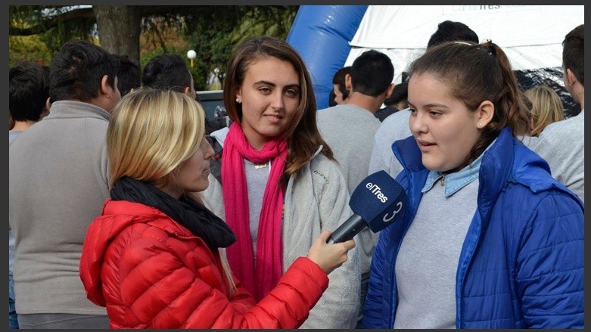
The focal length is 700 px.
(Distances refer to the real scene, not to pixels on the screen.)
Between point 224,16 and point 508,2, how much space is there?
30.5ft

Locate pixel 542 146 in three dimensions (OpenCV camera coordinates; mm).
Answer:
(1183, -94, 3371)

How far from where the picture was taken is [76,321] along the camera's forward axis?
3.02 m

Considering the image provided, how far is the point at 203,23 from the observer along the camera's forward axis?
1620cm

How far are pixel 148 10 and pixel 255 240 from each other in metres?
13.8

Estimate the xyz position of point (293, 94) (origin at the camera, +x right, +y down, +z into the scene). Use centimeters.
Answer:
(-1, -29, 282)

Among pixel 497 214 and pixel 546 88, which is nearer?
pixel 497 214

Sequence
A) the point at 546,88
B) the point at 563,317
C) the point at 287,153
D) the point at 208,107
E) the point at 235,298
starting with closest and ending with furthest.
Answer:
the point at 563,317, the point at 235,298, the point at 287,153, the point at 546,88, the point at 208,107

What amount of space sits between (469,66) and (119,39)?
12.6 meters

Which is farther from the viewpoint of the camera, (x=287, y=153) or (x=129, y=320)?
(x=287, y=153)

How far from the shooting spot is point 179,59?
4764mm

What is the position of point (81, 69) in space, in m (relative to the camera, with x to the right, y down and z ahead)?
(-1.06, -0.48, 3.49)

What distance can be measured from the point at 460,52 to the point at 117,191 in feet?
3.81

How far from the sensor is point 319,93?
8.90 m

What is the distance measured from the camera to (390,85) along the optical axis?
5000mm

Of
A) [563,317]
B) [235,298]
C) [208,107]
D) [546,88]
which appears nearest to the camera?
[563,317]

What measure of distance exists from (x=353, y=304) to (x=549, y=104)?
3.12 m

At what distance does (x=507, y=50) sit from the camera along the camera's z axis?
8084 millimetres

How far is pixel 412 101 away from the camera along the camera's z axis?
87.2 inches

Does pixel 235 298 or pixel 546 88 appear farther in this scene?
pixel 546 88

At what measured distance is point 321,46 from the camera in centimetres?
906

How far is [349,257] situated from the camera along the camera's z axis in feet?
8.69

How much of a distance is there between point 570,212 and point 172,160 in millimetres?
1163
